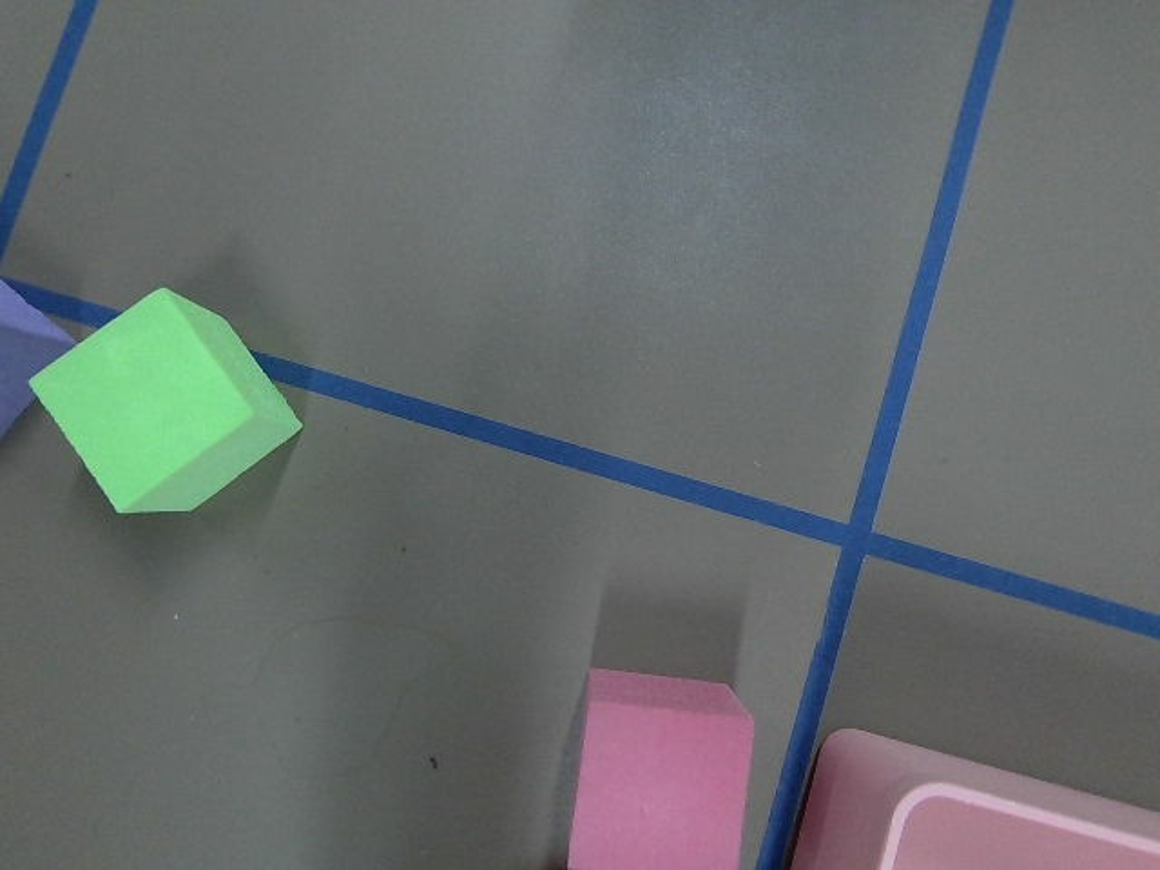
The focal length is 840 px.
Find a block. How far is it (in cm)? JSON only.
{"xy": [167, 408], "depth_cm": 30.6}
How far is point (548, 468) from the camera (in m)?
0.364
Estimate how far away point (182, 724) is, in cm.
35.6
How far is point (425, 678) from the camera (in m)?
0.358
